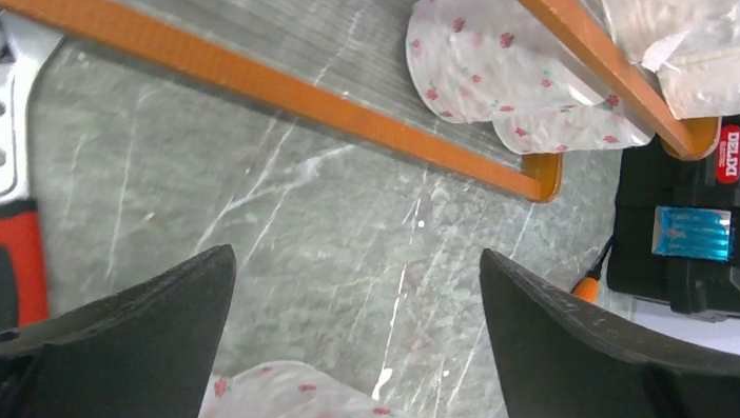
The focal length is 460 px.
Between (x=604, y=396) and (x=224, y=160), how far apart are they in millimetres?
239

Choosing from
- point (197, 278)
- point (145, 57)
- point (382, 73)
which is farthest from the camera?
point (382, 73)

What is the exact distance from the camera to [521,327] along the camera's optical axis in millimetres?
107

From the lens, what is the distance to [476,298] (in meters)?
0.445

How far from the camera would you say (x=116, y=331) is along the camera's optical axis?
8.2cm

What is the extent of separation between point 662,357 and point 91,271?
0.782ft

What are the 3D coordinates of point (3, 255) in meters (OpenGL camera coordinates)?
(-0.151, -0.019, -0.187)

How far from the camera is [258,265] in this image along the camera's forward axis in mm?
284

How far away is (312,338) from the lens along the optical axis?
12.37 inches

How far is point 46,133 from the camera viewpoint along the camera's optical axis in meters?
0.208

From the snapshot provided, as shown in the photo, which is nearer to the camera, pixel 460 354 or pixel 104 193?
pixel 104 193

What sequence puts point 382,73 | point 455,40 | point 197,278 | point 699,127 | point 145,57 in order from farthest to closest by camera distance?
1. point 699,127
2. point 382,73
3. point 455,40
4. point 145,57
5. point 197,278

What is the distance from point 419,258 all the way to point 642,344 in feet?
1.030

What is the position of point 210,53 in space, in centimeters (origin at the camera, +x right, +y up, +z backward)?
(-8.3, 8.1, -23.6)

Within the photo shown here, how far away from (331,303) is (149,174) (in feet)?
0.491

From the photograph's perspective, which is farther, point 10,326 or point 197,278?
point 10,326

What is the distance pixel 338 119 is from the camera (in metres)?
0.294

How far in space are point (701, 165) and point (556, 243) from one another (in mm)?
248

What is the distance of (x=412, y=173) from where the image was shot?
1.240ft

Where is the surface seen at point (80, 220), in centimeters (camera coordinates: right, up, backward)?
(-13.9, -0.6, -21.8)

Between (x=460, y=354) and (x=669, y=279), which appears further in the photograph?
(x=669, y=279)

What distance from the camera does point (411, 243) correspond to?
0.380 meters

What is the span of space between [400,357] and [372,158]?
0.539 ft
